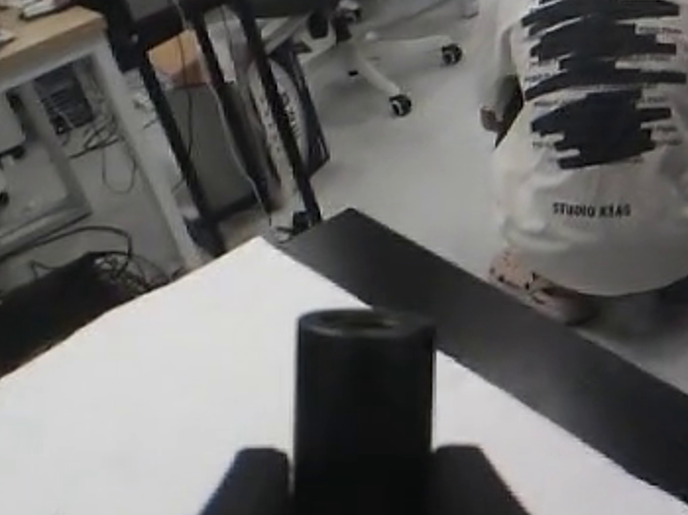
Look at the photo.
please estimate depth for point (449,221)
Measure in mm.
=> 2219 mm
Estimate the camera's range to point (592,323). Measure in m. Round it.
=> 1.78 m
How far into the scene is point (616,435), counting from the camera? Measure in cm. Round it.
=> 49 cm
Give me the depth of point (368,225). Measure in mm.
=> 761 mm
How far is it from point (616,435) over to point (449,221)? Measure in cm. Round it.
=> 174 cm
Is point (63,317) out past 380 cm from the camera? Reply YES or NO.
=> NO
